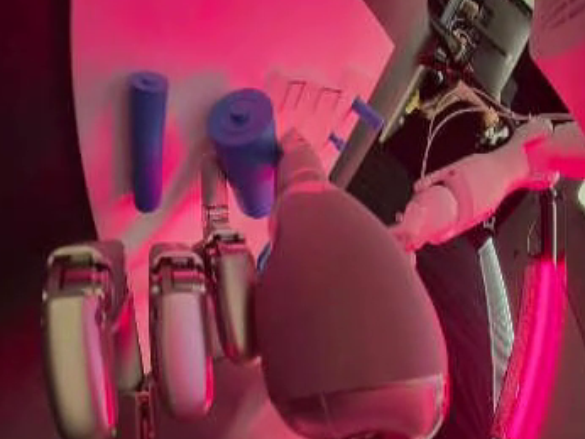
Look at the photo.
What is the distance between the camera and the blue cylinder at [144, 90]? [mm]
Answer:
65 mm
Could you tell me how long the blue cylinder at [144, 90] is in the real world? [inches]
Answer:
1.9 in
